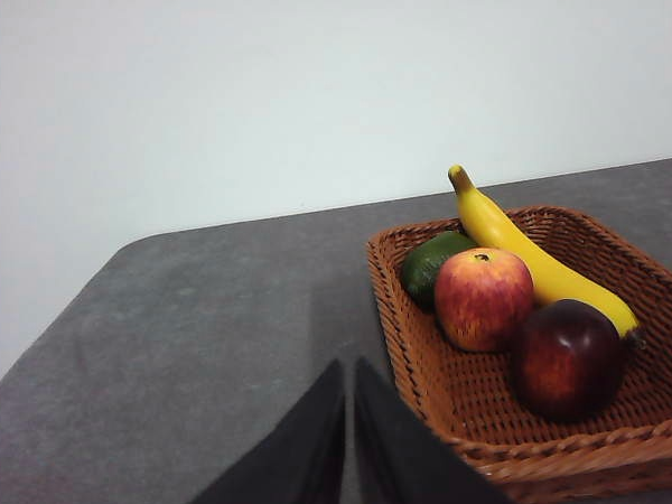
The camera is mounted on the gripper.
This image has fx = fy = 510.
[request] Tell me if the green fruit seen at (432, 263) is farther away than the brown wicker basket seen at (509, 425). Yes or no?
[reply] Yes.
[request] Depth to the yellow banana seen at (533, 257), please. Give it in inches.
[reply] About 15.5 in.
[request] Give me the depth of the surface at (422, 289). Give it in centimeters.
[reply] About 40.6 cm.
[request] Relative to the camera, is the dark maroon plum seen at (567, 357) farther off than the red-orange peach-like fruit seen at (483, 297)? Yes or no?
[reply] No.
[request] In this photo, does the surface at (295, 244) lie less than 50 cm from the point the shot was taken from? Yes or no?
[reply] No.
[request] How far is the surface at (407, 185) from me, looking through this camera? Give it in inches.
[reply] About 29.4 in.
